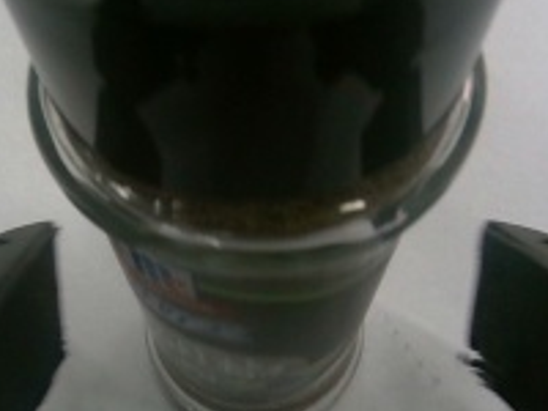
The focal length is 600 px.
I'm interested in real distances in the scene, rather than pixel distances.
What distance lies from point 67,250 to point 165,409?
0.04 meters

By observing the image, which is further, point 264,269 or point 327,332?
point 327,332

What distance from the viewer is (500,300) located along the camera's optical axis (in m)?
0.09

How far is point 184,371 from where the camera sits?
0.09 meters

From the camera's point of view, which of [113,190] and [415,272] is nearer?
[113,190]

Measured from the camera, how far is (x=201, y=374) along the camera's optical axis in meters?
0.09

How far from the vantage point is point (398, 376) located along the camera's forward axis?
0.12 m

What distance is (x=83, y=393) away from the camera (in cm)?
11.7

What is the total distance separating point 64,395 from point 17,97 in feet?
0.28

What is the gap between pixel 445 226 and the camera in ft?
0.46

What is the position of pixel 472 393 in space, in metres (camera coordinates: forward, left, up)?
(0.120, -0.039, -0.037)

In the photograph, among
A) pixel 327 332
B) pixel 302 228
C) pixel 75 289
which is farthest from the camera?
pixel 75 289

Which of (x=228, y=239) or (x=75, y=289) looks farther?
(x=75, y=289)

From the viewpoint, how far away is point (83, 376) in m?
0.12

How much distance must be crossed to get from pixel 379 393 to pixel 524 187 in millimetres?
61

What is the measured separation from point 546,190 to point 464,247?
2.6cm

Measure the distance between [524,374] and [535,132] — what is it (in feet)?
0.29

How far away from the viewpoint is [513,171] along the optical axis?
148 millimetres

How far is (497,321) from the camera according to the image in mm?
89

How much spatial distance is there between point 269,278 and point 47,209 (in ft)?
0.33

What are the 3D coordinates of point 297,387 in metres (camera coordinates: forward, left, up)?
(0.091, -0.003, -0.028)

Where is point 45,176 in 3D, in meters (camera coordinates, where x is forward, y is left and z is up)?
(0.144, 0.057, 0.007)

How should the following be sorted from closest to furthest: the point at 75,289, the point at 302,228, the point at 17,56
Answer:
the point at 302,228, the point at 75,289, the point at 17,56
